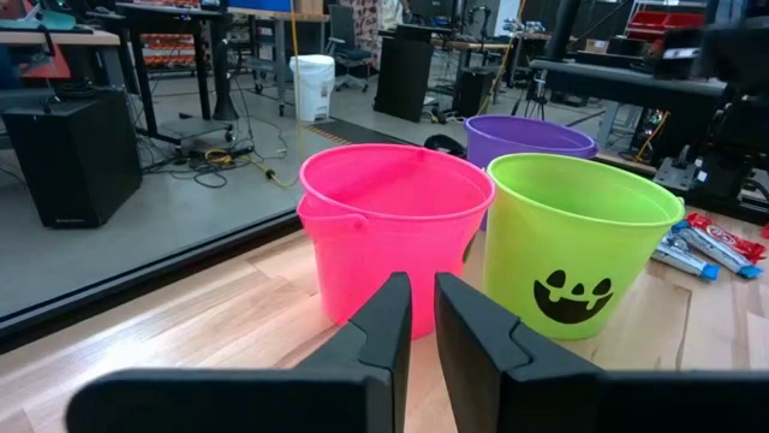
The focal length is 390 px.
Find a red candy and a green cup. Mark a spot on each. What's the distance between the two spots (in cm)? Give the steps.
Red candy: at (749, 248), depth ≈ 45.7 cm
Green cup: at (546, 268), depth ≈ 28.1 cm
Difference in the image plane ≈ 31.4 cm
Depth difference = 45.7 - 28.1 = 17.6 cm
Distance = √(difference in the image plane² + depth difference²) = √(31.4² + 17.6²) = 36.0 cm
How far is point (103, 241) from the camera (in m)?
1.871
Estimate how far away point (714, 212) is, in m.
0.590
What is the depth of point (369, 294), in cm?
27.0
